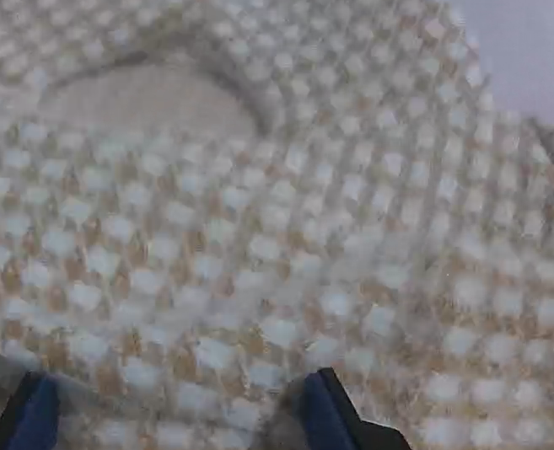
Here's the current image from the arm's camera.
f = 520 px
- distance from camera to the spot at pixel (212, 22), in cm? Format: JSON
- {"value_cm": 19.0}
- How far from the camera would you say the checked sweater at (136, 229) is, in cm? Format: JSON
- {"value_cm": 14.2}
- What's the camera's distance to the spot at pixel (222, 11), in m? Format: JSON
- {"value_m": 0.193}
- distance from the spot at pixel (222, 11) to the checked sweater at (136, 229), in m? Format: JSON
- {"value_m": 0.102}
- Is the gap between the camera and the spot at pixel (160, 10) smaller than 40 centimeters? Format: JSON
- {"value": true}
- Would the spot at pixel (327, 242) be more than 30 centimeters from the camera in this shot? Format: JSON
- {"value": false}
